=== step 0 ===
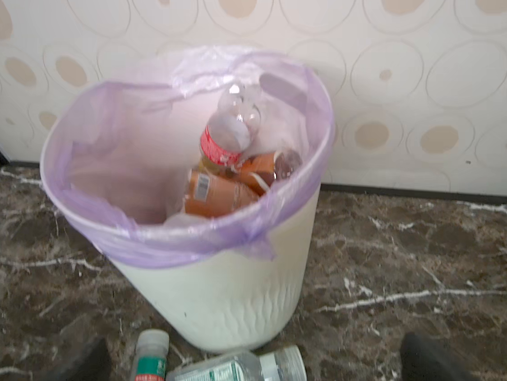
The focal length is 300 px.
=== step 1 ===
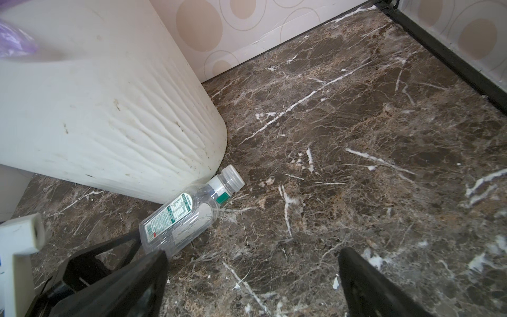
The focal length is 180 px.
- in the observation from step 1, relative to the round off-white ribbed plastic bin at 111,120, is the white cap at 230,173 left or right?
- right
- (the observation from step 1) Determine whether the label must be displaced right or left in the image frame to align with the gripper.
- right
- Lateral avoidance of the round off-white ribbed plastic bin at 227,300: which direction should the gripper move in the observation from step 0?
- right
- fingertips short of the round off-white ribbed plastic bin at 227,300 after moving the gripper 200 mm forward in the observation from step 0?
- no
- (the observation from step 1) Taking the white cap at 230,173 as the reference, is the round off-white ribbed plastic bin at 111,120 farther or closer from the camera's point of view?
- closer
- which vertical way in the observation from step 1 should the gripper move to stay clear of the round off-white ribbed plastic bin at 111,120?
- down
